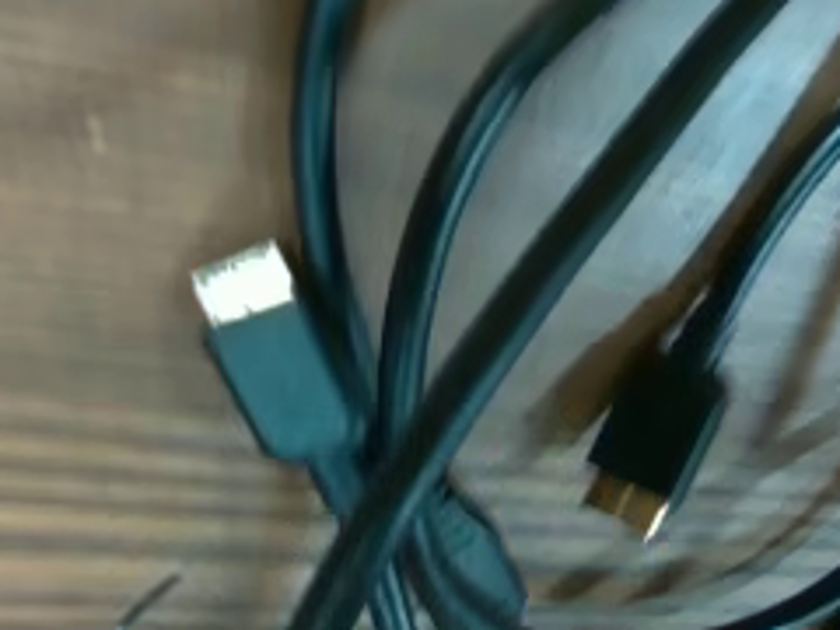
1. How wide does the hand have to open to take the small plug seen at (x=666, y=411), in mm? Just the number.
15
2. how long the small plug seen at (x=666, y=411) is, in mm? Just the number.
25
